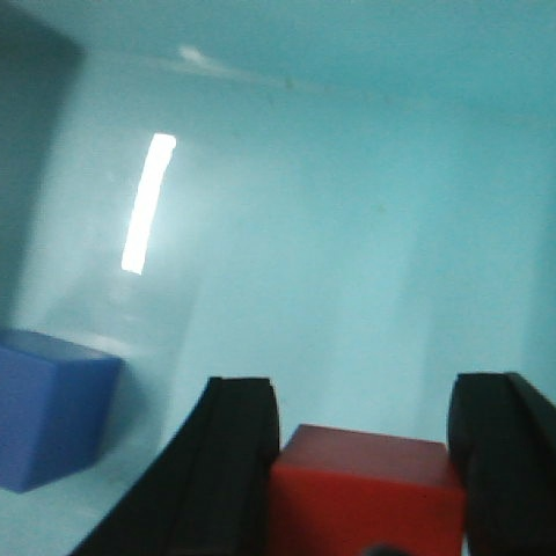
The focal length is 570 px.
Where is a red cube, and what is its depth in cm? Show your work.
Location: (368, 491)
Opposite edges: (269, 490), (462, 490)
Size in the image = 462 − 269 = 193 px
Actual size ≈ 2.9 cm
Distance from the camera = focal length × actual size / size in the image = 570 × 2.9 / 193 = 8.6 cm
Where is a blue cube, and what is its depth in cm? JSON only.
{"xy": [42, 411], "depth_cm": 15.7}
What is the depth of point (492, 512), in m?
0.073
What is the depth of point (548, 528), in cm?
7.0
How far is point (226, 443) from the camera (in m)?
0.086
